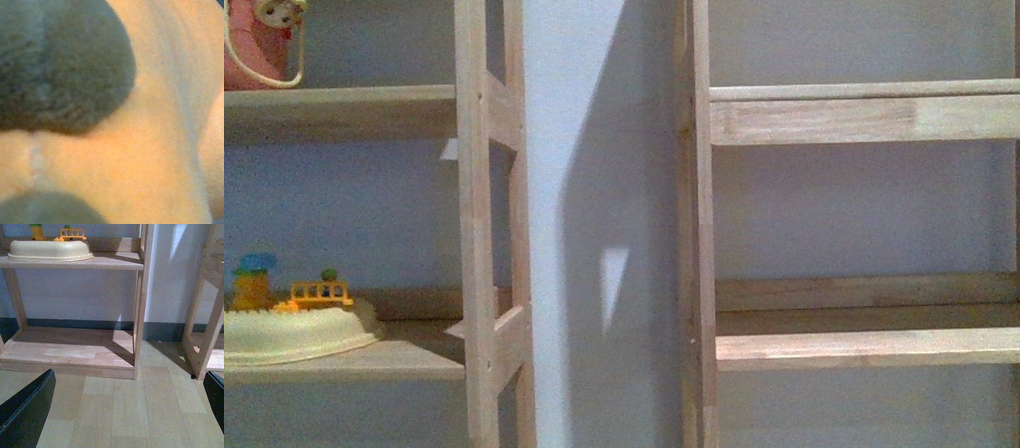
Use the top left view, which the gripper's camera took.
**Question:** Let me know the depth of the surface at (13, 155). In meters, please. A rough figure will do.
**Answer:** Roughly 0.06 m.

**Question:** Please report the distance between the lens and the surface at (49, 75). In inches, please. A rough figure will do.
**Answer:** Roughly 2 in.

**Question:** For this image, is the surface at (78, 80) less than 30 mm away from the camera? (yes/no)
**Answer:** No.

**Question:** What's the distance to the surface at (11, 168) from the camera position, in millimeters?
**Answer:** Roughly 57 mm.

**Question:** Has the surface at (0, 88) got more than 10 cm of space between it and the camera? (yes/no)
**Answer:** No.

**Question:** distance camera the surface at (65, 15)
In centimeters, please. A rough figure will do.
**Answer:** Roughly 6 cm.

